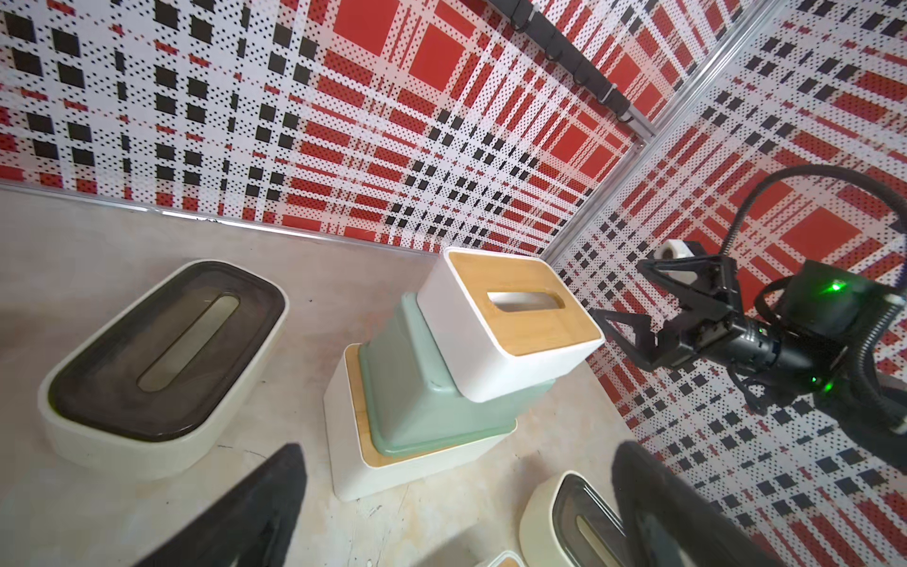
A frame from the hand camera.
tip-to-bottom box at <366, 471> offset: Left 8 cm, down 19 cm, forward 13 cm
